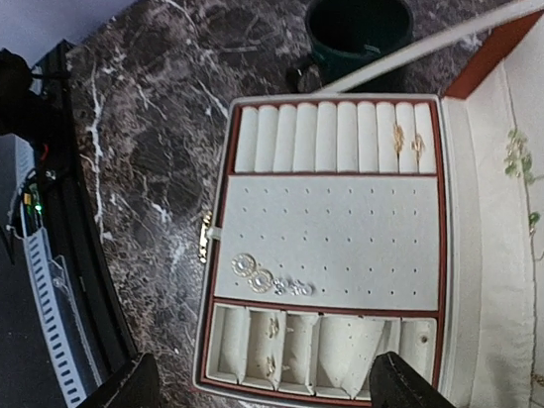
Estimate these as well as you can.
- estimated depth of the spot at pixel (471,104) (cm): 21
- the spot at pixel (401,312) distance to camera (cm): 19
- front-most of the spot at pixel (287,229), the spot at pixel (29,205): spot at pixel (287,229)
- farther from camera (the spot at pixel (466,291) vs the spot at pixel (8,180)): spot at pixel (8,180)
- the spot at pixel (78,181) z-depth (cm): 37
- the spot at pixel (287,229)–the spot at pixel (29,205) distance (cm): 38
- the spot at pixel (466,291) distance from the spot at pixel (78,181) (cm): 41
